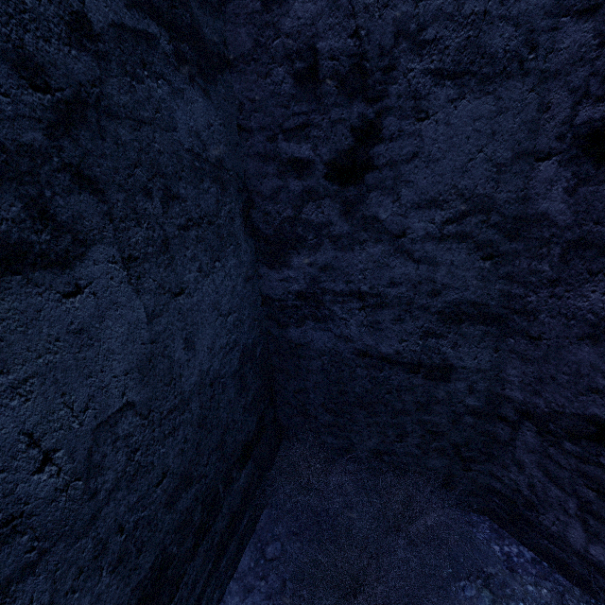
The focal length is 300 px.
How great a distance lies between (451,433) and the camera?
2477mm

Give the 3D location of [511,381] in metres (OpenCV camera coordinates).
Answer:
(1.48, 0.56, 2.14)

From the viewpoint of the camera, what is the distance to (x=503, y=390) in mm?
2213

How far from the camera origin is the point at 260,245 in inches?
99.0

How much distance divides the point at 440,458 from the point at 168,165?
297 centimetres

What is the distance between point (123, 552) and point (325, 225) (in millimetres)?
2188

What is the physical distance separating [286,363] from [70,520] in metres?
1.83

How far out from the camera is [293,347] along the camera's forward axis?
8.95 feet

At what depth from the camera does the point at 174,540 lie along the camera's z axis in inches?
66.9

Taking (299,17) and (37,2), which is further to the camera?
(299,17)

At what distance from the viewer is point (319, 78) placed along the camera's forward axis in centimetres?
199

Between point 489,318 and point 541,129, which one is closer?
point 541,129

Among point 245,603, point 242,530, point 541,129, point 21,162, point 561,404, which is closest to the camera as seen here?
point 21,162

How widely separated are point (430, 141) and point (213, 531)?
2918 mm

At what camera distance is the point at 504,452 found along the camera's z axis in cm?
232

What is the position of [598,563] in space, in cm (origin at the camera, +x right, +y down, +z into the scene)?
(191, 169, 195)

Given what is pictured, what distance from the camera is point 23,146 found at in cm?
101

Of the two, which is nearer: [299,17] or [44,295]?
[44,295]

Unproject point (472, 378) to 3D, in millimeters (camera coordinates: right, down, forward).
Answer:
(1276, 572, 2275)

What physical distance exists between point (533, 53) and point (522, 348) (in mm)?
1708

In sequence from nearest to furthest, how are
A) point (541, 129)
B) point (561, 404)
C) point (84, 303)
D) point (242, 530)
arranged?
point (84, 303) < point (541, 129) < point (561, 404) < point (242, 530)

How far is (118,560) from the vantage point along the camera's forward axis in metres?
1.37

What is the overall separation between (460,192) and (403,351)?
3.94 feet
